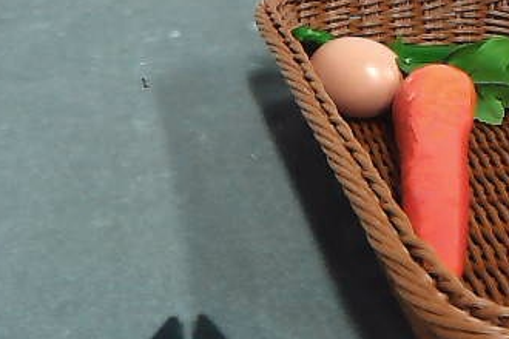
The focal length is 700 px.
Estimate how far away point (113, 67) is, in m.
0.50
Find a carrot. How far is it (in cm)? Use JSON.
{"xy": [435, 97], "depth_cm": 33.3}
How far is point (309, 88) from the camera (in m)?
0.32
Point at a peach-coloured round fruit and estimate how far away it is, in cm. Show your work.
Location: (357, 70)
Opposite edges: (341, 38), (382, 112)
Size in pixels = sqrt((382 - 341)^2 + (112 - 38)^2) = 85 px
True size ≈ 4.9 cm
Depth = focal length * true size / size in pixels = 700 * 4.9 / 85 = 40.4 cm
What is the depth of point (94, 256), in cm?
32.3
